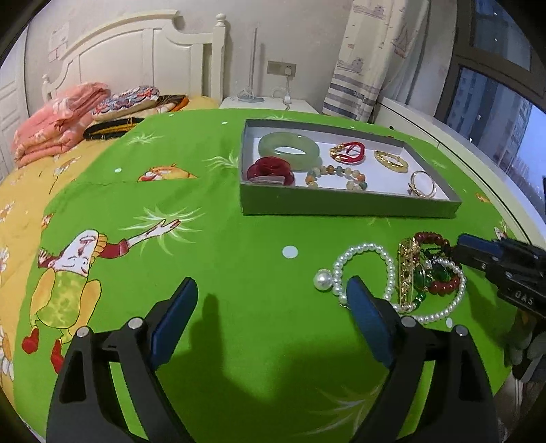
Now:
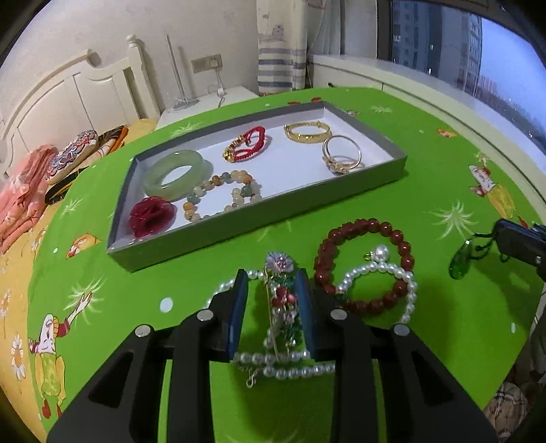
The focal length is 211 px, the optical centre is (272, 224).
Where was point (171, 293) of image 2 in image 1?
[295, 244]
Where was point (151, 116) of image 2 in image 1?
[213, 97]
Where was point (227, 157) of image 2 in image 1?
[335, 156]
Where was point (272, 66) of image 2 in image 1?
[341, 94]
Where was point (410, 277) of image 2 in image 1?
[462, 273]
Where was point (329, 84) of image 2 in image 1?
[391, 127]
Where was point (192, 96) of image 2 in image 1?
[258, 94]
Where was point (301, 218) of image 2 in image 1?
[395, 220]
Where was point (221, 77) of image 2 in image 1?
[290, 86]
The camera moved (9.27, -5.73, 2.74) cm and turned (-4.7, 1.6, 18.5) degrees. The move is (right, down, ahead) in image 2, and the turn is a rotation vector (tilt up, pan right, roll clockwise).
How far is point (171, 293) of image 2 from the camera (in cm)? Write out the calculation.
Same point in image 1: (295, 244)
Lens distortion: too large to triangulate
Depth by eye ≈ 14.2 cm
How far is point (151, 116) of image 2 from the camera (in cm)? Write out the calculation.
Same point in image 1: (213, 97)
Lens distortion: too large to triangulate
Depth by eye ≈ 97.6 cm
